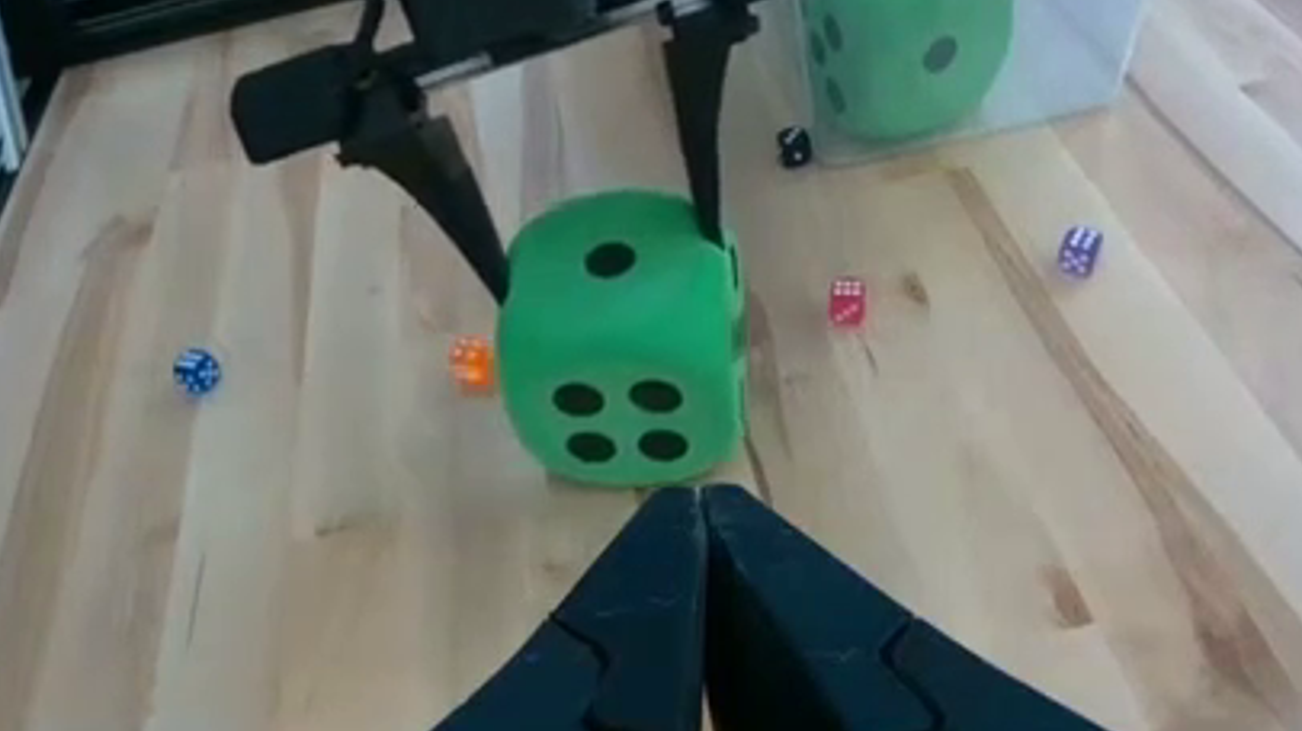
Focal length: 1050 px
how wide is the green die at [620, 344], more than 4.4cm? Yes
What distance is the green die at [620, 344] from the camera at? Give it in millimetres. 330mm
